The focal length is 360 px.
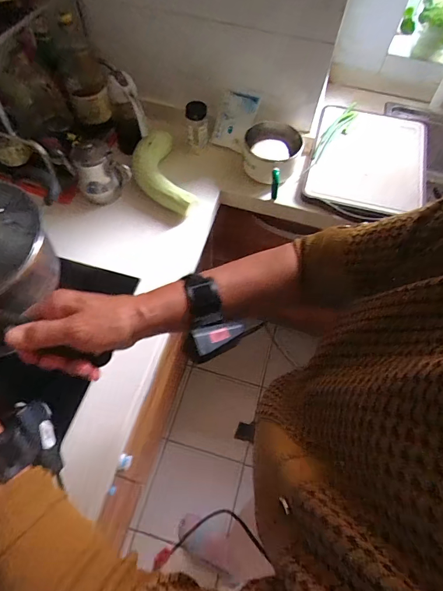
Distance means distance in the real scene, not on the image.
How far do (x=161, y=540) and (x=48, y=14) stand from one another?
151.3 cm

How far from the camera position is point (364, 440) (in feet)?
0.757

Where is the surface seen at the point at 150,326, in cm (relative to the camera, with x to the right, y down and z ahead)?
(-7.4, 3.2, 37.6)

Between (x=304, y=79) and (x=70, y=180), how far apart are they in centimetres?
63.9

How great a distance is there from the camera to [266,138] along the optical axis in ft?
3.113

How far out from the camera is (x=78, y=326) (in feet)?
1.092

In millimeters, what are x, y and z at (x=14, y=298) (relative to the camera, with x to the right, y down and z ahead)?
(-340, 5, 594)

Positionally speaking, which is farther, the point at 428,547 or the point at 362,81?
the point at 362,81

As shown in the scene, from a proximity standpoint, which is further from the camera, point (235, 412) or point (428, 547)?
point (235, 412)

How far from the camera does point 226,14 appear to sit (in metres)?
0.796

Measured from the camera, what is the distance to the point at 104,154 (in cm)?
81.8

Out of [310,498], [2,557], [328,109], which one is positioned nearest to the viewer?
[310,498]

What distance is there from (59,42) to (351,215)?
828 mm

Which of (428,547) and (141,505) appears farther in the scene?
(141,505)

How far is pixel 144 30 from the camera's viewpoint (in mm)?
947

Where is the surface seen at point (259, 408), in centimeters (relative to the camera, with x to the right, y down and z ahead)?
(3.9, 11.4, 36.5)

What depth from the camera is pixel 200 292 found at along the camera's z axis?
396 mm

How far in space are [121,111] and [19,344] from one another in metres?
0.775

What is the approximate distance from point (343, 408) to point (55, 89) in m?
0.934

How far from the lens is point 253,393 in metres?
1.417

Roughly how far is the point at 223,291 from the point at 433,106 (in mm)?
1102

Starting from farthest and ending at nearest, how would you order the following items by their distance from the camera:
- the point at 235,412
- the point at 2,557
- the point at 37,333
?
1. the point at 235,412
2. the point at 37,333
3. the point at 2,557

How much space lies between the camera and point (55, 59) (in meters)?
0.905
